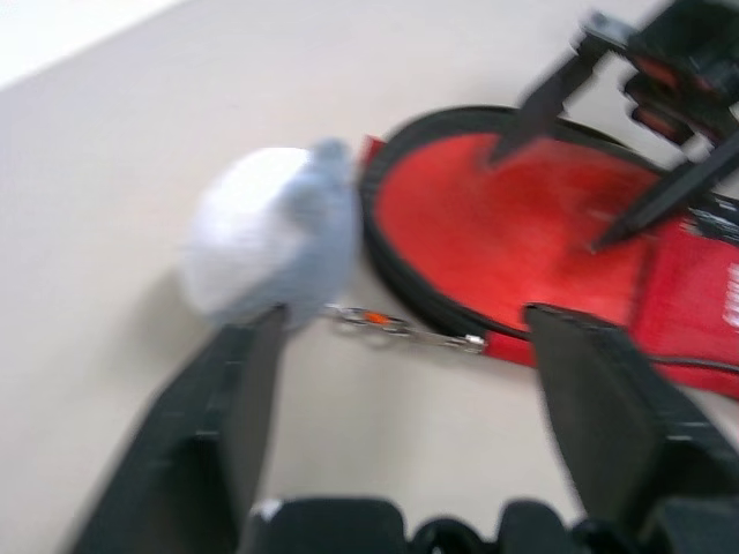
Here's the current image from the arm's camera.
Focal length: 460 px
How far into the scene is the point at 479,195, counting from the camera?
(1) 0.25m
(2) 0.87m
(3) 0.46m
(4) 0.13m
1

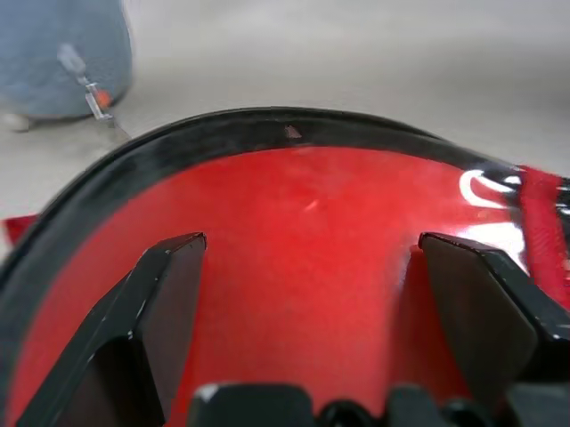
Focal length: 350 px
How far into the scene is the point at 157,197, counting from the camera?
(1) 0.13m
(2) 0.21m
1

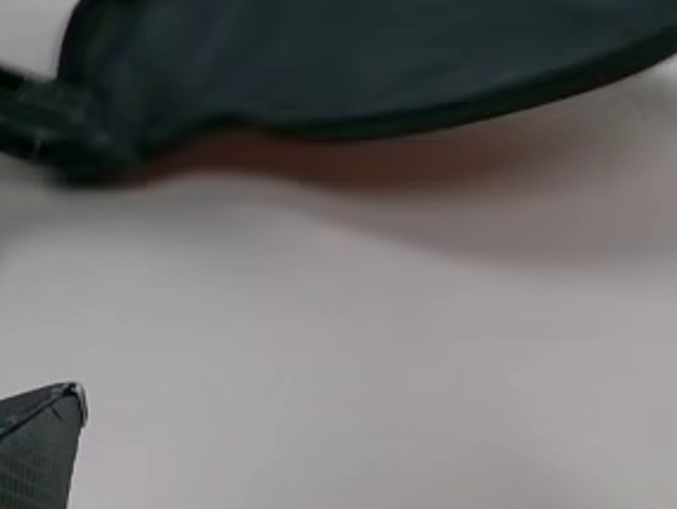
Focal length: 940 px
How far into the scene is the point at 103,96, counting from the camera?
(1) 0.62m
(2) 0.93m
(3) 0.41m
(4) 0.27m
3

